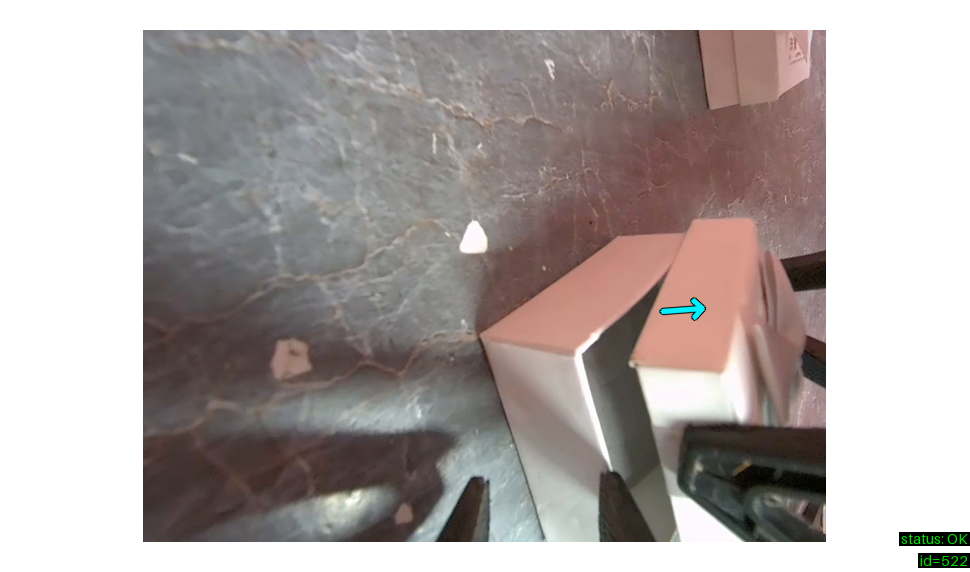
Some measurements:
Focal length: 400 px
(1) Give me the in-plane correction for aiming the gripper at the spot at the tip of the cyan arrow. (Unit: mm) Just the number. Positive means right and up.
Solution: (36, 38)
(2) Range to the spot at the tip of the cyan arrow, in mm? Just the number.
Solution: 94
